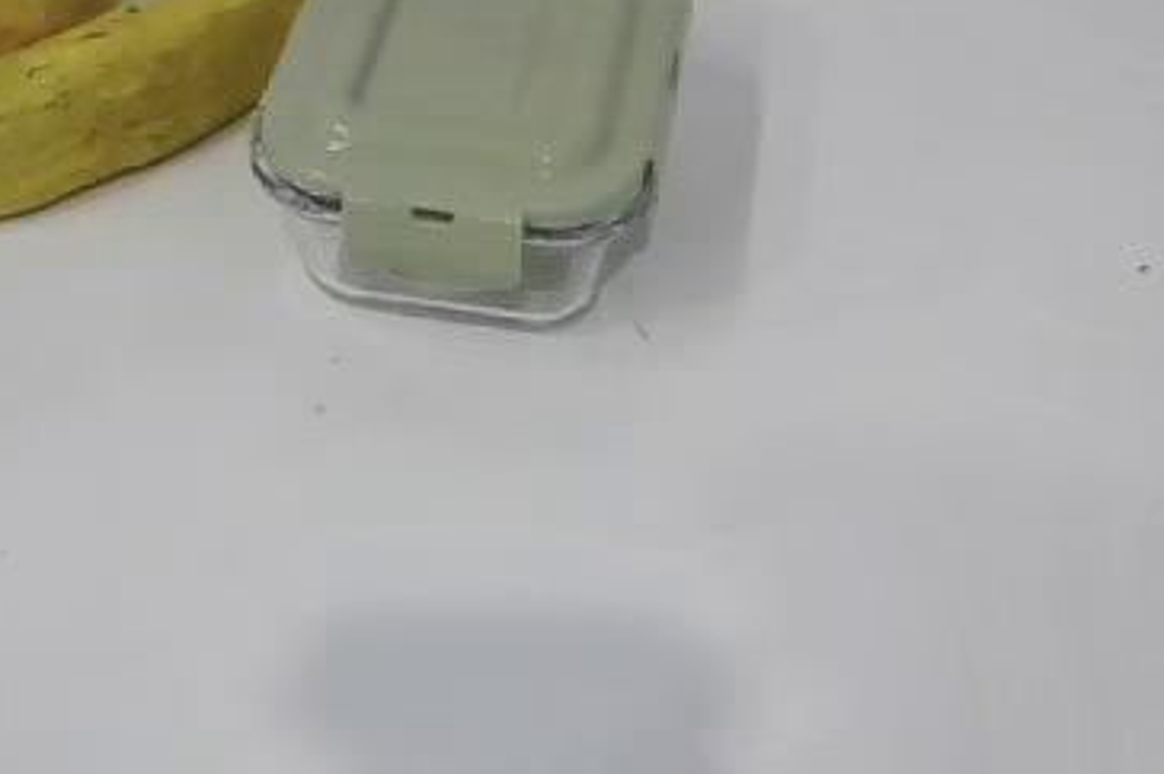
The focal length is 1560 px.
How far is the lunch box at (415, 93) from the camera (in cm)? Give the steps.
Actual size ~ 10.2 cm
Opposite edges: (274, 71), (665, 134)
Size in pixels = sqrt((665 - 274)**2 + (134 - 71)**2) = 396 px
Distance from the camera = focal length * actual size / size in pixels = 1560 * 10.2 / 396 = 40.2 cm
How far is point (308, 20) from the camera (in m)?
0.42
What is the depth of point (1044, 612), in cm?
39.3
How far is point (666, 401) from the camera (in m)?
0.43
